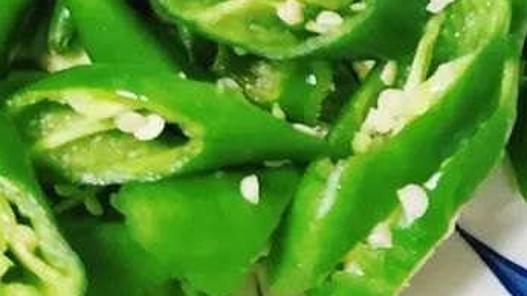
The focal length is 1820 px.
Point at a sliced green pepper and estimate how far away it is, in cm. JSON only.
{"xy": [147, 127], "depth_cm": 26.4}
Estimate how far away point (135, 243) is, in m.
0.263
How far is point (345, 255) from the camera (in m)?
0.269
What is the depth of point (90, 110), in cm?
26.5
